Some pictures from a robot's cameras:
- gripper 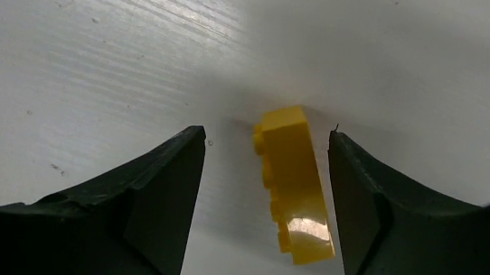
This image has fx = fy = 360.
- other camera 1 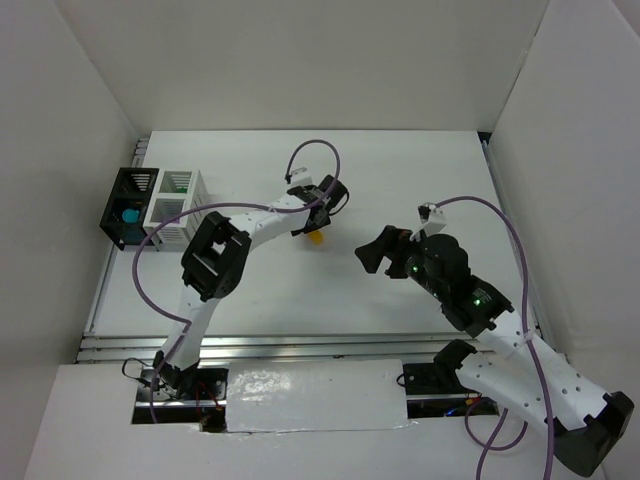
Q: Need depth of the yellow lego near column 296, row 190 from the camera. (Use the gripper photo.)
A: Looks like 14.7 centimetres.
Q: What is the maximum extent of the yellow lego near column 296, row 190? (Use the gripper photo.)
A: 6.8 centimetres end to end.
